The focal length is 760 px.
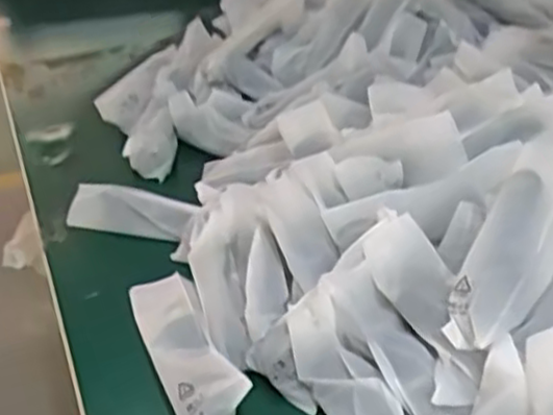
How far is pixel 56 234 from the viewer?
667mm

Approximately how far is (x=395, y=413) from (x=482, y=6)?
517 millimetres

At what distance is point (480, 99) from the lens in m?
0.581

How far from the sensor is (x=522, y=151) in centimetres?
52.3

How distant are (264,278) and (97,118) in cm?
34.0

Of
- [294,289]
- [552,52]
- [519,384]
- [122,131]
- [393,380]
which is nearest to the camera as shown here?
[519,384]

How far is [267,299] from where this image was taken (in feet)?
1.742

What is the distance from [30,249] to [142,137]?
2.186 feet

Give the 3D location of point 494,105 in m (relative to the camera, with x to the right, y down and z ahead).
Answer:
(0.167, -0.078, 0.584)

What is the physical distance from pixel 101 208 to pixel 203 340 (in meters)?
0.203

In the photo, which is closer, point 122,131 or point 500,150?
point 500,150

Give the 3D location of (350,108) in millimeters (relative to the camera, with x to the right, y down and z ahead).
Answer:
(70, -93, 717)

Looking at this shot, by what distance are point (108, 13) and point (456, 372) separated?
33.71 inches

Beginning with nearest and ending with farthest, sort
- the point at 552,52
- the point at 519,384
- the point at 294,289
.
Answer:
the point at 519,384 → the point at 294,289 → the point at 552,52

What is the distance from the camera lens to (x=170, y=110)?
2.542ft

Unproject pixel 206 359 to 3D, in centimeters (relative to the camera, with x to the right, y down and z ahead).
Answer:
(-4.6, 10.0, 50.6)

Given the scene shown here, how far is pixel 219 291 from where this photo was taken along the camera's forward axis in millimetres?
583

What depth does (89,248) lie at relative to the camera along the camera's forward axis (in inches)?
26.41

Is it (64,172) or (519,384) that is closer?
(519,384)

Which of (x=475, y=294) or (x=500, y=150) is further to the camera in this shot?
(x=500, y=150)

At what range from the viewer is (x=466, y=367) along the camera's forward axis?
0.471 meters

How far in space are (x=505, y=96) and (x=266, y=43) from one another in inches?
12.66

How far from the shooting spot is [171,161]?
29.05 inches
